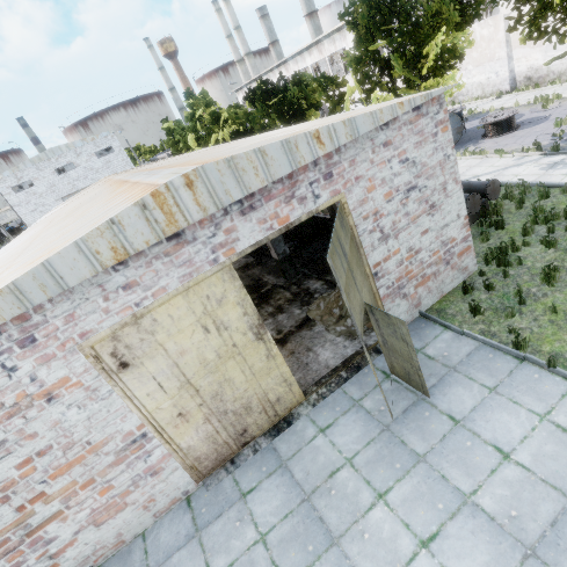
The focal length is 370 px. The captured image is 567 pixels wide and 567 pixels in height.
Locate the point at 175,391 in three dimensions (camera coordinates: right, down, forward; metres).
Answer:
(-2.05, 2.09, 7.40)

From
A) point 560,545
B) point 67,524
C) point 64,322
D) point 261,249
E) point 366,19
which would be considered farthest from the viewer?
point 261,249

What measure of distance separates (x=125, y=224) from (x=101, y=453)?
4250mm

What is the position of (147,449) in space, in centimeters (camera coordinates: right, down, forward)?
(-259, 322, 746)

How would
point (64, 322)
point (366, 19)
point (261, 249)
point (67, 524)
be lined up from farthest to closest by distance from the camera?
point (261, 249) > point (366, 19) > point (67, 524) > point (64, 322)

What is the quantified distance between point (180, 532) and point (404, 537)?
14.4 feet

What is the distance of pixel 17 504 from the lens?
671cm

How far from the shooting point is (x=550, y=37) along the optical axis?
8.40m

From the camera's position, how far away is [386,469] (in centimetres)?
659

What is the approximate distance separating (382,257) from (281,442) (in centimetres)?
483

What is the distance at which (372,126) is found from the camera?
7.55 metres

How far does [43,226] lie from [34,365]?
11793 mm

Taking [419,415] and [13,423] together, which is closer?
[13,423]

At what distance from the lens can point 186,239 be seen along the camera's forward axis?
22.3ft

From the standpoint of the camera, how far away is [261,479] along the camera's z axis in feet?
25.0

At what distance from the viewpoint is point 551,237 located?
31.9ft

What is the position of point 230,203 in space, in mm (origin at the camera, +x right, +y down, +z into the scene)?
(-913, -1417, 6717)

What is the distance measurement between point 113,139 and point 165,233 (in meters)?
67.2

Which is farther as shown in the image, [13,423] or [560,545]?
[13,423]

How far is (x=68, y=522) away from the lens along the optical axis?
7.15 meters

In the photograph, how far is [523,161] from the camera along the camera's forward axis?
15577 mm

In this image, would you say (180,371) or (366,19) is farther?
(366,19)

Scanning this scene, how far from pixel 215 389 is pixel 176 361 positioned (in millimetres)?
1045
